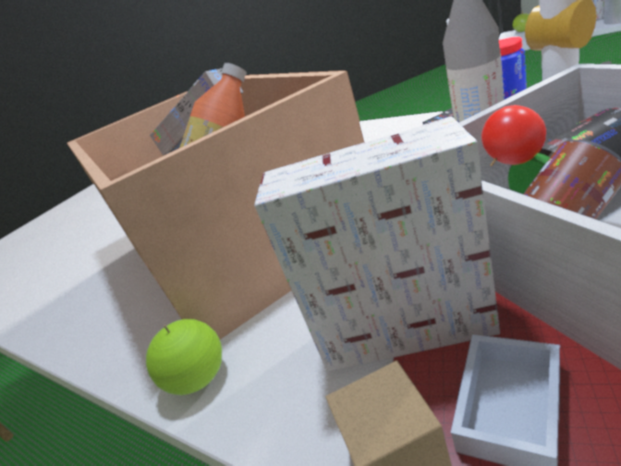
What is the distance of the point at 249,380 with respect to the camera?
43.6cm

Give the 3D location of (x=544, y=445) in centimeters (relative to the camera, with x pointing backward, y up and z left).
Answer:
(-29.1, -14.8, -16.3)

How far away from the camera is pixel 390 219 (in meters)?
0.322

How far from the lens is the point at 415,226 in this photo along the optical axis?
0.325 m

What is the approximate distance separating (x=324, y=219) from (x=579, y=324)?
225mm

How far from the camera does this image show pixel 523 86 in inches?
27.45

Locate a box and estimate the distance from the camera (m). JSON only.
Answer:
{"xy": [385, 244], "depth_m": 0.333}

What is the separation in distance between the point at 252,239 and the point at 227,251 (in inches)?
1.28

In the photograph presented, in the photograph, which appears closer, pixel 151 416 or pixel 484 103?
pixel 151 416

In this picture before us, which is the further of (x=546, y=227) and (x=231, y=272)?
(x=231, y=272)

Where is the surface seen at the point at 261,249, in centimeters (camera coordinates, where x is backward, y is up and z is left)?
(-50.1, -1.9, 5.9)

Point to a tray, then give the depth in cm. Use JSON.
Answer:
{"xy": [509, 402], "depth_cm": 32.4}

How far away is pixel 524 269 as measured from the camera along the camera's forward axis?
37.0 cm

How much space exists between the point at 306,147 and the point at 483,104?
304 millimetres

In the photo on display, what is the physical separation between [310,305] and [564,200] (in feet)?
0.820

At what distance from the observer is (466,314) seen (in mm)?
371

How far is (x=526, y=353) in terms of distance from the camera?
34.0 centimetres

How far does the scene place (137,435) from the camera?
129.2 cm
